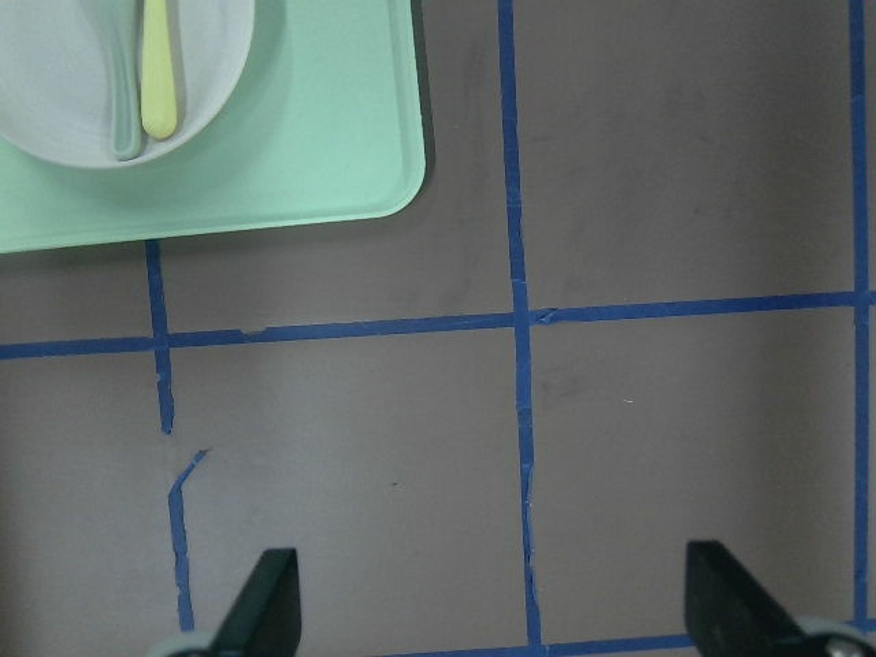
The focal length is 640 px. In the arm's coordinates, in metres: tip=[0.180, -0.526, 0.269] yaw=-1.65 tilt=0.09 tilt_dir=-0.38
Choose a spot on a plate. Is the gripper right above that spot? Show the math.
Plate: at (52, 65)
Going straight down, the gripper lands at: (451, 408)
Error right in the image ≈ -0.254 m
Error up in the image ≈ 0.235 m
Image right, in the arm's axes = (cos(yaw), sin(yaw)) = (cos(-1.65), sin(-1.65)) = (-0.079, -0.997)
Image up, in the arm's axes = (-sin(yaw), cos(yaw)) = (0.997, -0.079)
Move = error right · image right + error up · image up = -0.254 · (-0.079, -0.997) + 0.235 · (0.997, -0.079) = (0.254, 0.235) m
New position = tip + move = (0.180, -0.526) + (0.254, 0.235) = (0.434, -0.291) m
Distance to move = √(0.254² + 0.235²) = 0.346 m
Lined up (within 0.02 m)? 0.346 ≥ 0.02, so no
